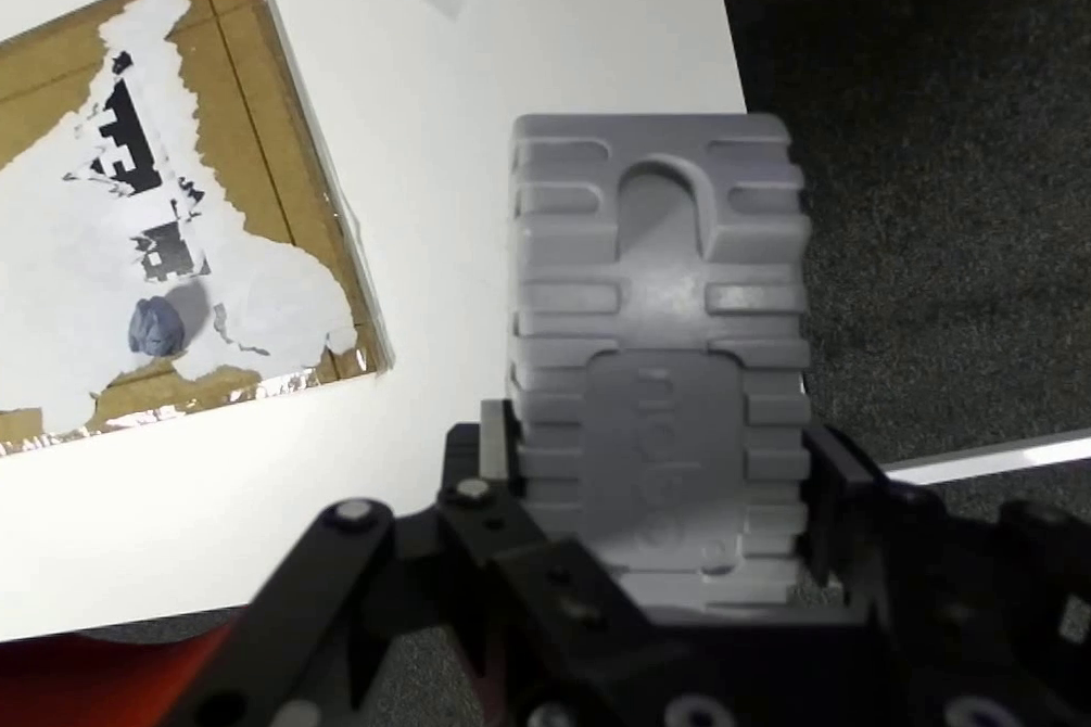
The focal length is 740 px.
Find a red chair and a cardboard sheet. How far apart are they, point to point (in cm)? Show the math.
Red chair: pixel (53, 699), depth ≈ 64.9 cm
Cardboard sheet: pixel (235, 144), depth ≈ 36.4 cm
Gap in the image plane ≈ 48.0 cm
Depth gap = 64.9 − 36.4 = 28.5 cm
Straight-line distance = √(gap in the image plane² + depth gap²) = √(48.0² + 28.5²) = 55.8 cm
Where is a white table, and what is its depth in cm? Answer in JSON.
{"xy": [433, 239], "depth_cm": 36.1}
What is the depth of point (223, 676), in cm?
8.5
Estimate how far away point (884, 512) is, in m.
0.121
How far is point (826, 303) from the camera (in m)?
1.038
